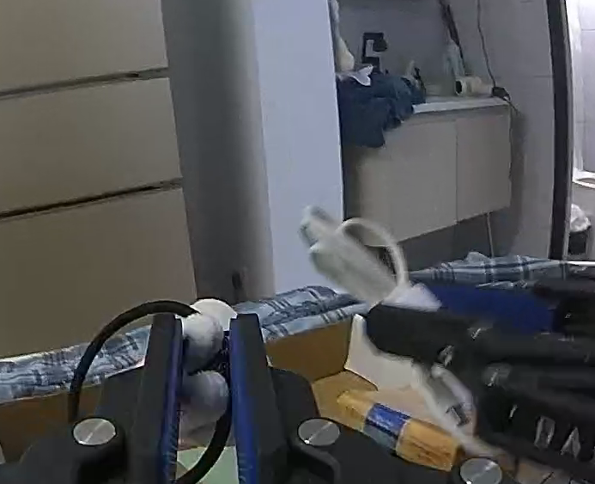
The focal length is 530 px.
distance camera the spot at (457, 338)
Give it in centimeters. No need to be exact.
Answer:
15cm
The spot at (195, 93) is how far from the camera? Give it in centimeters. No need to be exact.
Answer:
161cm
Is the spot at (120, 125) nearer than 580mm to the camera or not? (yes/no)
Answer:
no
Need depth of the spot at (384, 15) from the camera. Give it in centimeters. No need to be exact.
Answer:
192cm
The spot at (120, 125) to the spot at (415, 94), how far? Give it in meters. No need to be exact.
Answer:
0.91m
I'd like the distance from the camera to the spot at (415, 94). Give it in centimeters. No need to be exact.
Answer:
154cm
